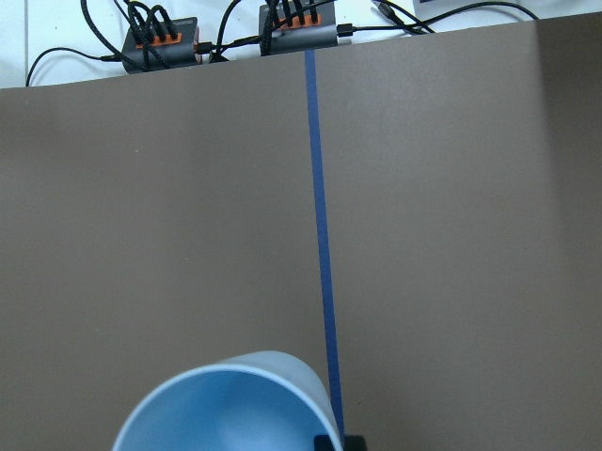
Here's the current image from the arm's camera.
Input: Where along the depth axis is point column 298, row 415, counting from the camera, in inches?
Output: I'd say 9.5 in.
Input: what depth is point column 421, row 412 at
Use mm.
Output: I'd say 388 mm.
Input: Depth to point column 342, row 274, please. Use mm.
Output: The camera is 408 mm from point column 342, row 274.
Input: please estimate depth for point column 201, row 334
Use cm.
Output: Looks like 41.9 cm.
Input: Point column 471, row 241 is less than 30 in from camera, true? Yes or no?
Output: Yes.
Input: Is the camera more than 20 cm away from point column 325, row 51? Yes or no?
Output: Yes.
